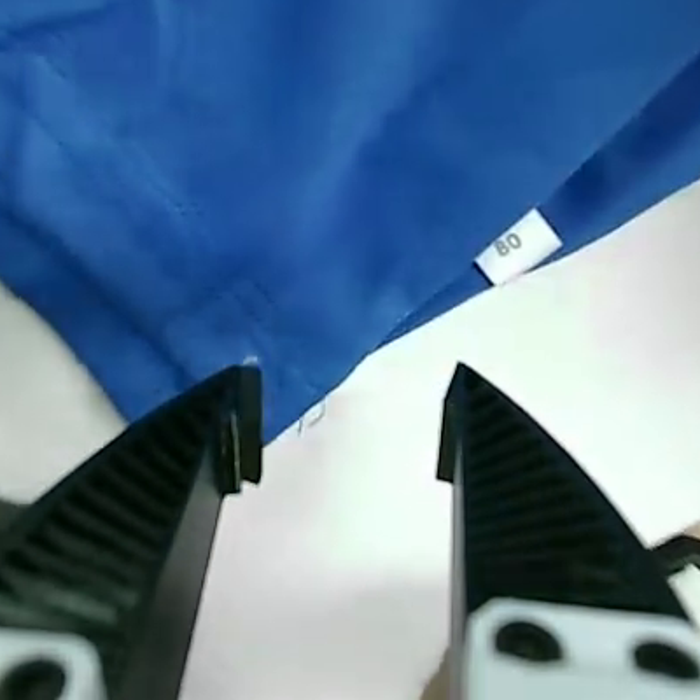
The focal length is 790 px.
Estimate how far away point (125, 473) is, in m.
0.103
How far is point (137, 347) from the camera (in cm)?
16.7
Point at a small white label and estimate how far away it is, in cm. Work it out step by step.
Location: (518, 247)
Edge pixels: (486, 278), (548, 226)
Size in the image = sqrt((548 - 486)**2 + (278 - 226)**2) = 81 px
Actual size ~ 1.6 cm
Distance from the camera = focal length * actual size / size in the image = 790 * 1.6 / 81 = 15.6 cm
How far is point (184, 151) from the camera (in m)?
0.146
